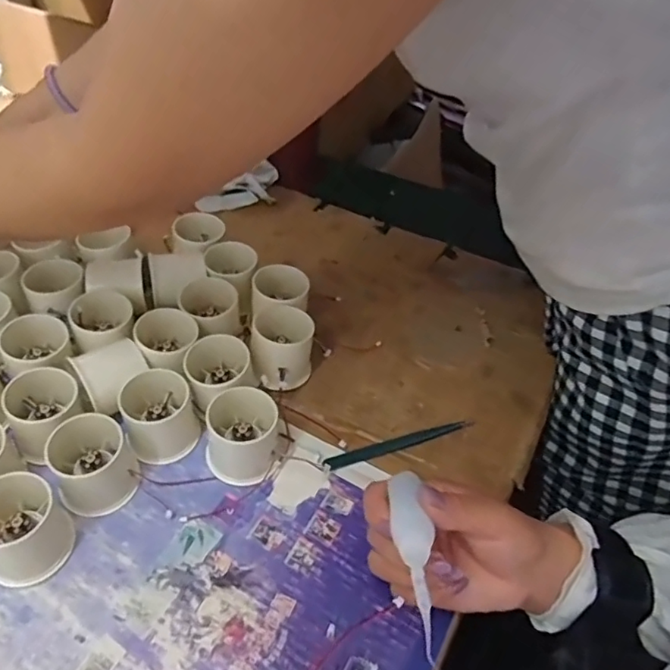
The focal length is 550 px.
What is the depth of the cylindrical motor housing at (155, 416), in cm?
42.4
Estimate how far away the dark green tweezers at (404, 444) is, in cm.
42.9
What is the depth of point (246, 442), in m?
0.393
